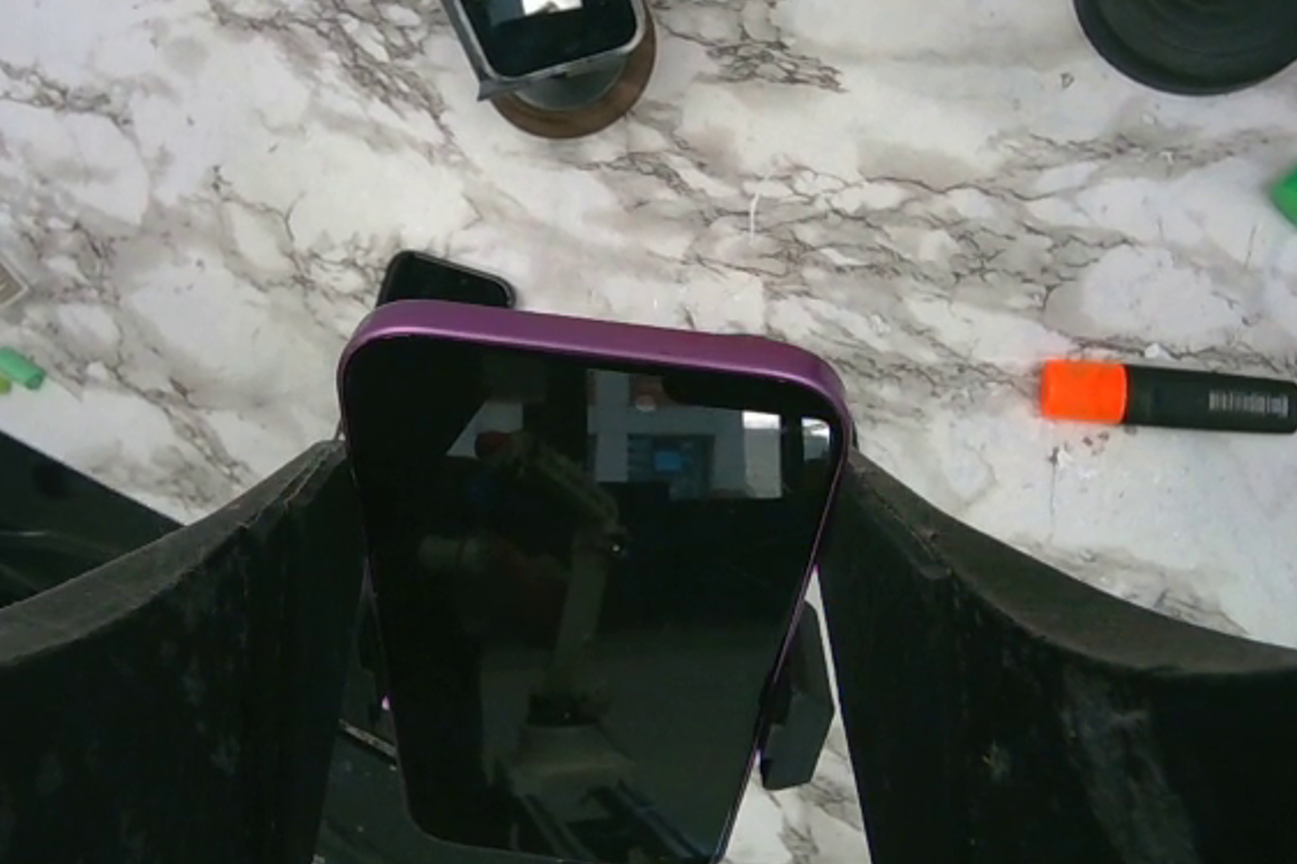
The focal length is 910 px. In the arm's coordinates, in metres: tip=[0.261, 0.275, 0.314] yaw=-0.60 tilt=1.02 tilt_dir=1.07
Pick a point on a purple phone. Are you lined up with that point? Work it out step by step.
Purple phone: at (595, 496)
Spot straight below the gripper: (589, 466)
Gap right in the image ≈ 0.005 m
Gap up in the image ≈ -0.005 m
Image right, in the arm's axes = (cos(yaw), sin(yaw)) = (cos(-0.60), sin(-0.60)) = (0.825, -0.565)
Image up, in the arm's axes = (-sin(yaw), cos(yaw)) = (0.565, 0.825)
Move = gap right × image right + gap up × image up = 0.005 × (0.825, -0.565) + (-0.005) × (0.565, 0.825) = (0.001, -0.007) m
Goal = tip + move = (0.261, 0.275) + (0.001, -0.007) = (0.262, 0.268) m
Distance to move = √(0.001² + (-0.007)²) = 0.007 m
Lined up (within 0.02 m)? 0.007 < 0.02, so yes
